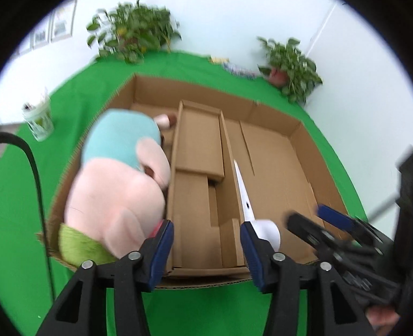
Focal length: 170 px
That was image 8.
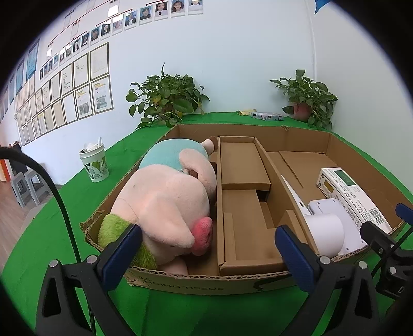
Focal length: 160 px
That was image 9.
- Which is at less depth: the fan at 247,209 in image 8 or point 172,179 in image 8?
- point 172,179 in image 8
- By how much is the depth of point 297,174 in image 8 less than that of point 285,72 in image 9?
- 51.2 cm
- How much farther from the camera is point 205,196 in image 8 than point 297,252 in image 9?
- 12.4 cm
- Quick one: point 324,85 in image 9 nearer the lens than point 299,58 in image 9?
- yes
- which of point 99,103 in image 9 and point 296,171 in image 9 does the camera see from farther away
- point 99,103 in image 9
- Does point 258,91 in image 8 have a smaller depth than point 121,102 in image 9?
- yes
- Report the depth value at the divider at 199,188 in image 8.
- 20.1 cm
